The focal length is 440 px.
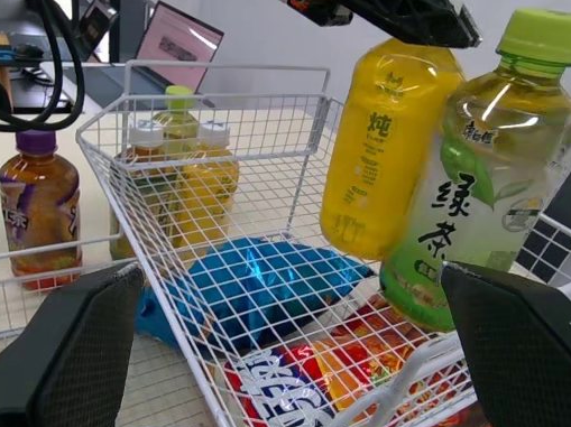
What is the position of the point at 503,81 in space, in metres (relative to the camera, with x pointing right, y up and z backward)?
(0.091, 0.055, -0.191)

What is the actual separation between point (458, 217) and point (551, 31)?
0.271ft

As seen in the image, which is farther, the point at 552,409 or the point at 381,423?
the point at 381,423

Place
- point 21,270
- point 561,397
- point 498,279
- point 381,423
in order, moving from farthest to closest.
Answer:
1. point 21,270
2. point 381,423
3. point 498,279
4. point 561,397

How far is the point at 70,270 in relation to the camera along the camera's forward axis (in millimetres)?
368

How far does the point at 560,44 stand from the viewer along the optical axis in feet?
0.57

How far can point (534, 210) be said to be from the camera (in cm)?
20.6

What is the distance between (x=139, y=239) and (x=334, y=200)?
0.13 m

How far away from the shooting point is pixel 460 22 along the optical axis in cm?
20.0

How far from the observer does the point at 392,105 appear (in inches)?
9.23

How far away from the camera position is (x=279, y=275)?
12.48 inches

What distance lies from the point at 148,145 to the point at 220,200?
9.6 cm

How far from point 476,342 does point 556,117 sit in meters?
0.14

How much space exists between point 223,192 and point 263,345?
6.27 inches

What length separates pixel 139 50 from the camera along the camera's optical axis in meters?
1.24

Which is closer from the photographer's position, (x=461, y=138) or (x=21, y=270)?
(x=461, y=138)

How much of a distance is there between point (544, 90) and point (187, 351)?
176 mm

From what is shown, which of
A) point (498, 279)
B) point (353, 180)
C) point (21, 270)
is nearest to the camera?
point (498, 279)

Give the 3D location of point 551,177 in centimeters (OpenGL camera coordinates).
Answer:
(11.7, 1.6, -20.0)

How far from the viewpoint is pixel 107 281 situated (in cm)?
8.0

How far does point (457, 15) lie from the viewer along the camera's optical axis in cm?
19.8

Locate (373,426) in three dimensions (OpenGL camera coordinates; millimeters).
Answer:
(30, -73, -147)

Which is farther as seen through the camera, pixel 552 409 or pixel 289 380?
pixel 289 380
